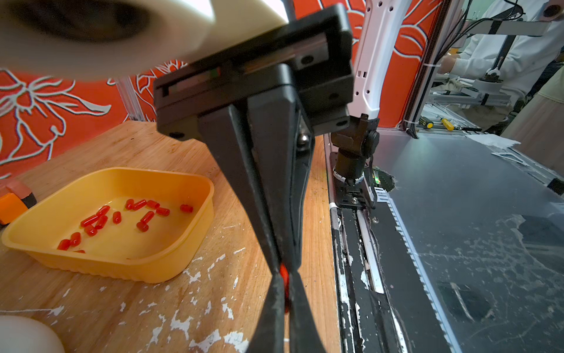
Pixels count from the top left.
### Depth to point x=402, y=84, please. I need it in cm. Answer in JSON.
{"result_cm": 63.7}

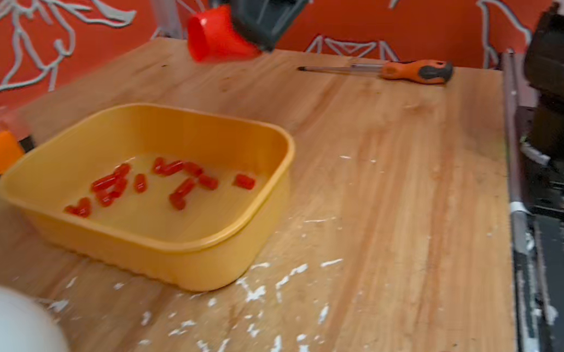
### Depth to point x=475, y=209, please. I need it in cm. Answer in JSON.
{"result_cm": 34.2}

